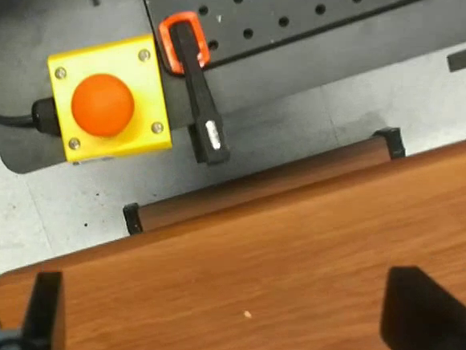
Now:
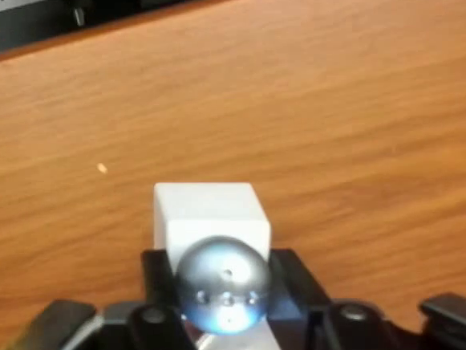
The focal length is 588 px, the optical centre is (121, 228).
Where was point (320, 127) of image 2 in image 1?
hidden
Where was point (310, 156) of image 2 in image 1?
hidden
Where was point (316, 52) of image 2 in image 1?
[418, 224]
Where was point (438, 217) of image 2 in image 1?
out of view
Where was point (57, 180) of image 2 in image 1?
[212, 323]
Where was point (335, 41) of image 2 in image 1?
[434, 215]
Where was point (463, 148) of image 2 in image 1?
out of view
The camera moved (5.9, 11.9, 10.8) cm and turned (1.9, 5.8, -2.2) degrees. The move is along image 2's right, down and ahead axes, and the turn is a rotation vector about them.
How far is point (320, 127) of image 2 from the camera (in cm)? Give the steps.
In image 1: hidden, so can't triangulate
Estimated depth ≈ 34.0 cm
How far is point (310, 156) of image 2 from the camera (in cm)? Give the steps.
In image 1: hidden, so can't triangulate
Estimated depth ≈ 34.3 cm
